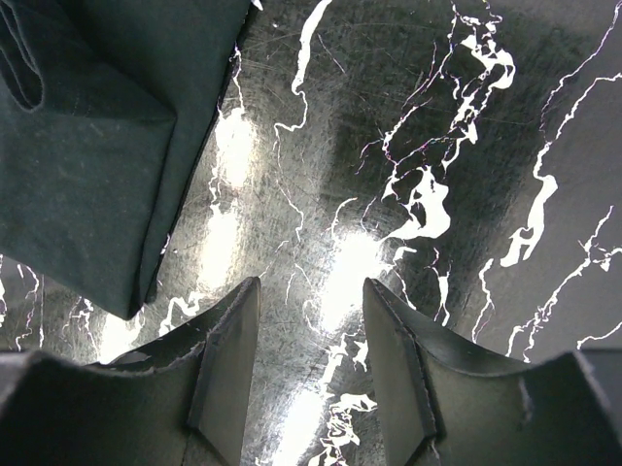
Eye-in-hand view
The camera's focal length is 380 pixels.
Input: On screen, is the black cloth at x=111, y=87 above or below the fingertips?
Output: In the picture, the black cloth at x=111, y=87 is above the fingertips.
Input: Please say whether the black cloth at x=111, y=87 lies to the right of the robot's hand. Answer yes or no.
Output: No.
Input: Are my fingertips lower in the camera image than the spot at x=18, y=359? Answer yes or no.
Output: No.
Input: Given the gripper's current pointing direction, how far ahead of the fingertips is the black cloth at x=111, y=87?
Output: Close to 12.6 cm.
